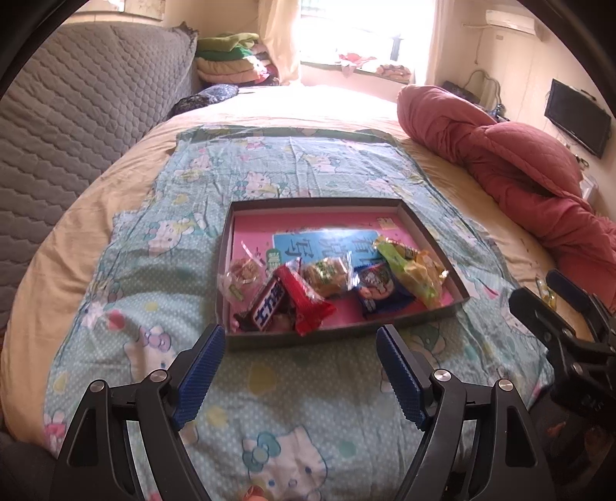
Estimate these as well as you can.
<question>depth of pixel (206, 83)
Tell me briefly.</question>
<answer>The camera depth at pixel (206, 83) is 128.4 centimeters.</answer>
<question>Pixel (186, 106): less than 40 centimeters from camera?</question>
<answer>No</answer>
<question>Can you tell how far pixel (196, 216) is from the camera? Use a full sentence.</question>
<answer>From the viewpoint of this photo, pixel (196, 216) is 36.6 centimeters away.</answer>
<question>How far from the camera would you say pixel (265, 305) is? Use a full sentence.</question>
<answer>In this image, the depth of pixel (265, 305) is roughly 24.1 centimeters.</answer>
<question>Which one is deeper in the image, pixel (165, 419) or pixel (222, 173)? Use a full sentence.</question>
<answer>Comparing pixel (165, 419) and pixel (222, 173), the more distant object is pixel (222, 173).</answer>
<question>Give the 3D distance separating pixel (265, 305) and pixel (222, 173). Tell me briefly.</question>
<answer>The Euclidean distance from pixel (265, 305) to pixel (222, 173) measures 35.3 centimeters.</answer>
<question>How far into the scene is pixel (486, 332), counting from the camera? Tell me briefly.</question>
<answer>From the lens, pixel (486, 332) is about 25.3 centimeters away.</answer>
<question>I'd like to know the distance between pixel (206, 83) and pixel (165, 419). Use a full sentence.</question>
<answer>A string stretched from pixel (206, 83) to pixel (165, 419) would measure 197.5 centimeters.</answer>
